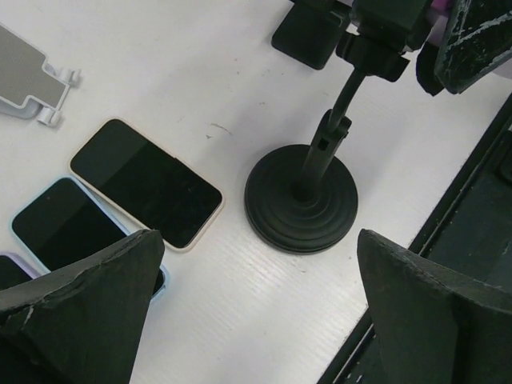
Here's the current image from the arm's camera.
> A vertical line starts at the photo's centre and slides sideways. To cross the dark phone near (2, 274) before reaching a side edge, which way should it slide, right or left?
left
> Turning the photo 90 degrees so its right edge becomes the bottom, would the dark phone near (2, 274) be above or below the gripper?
above
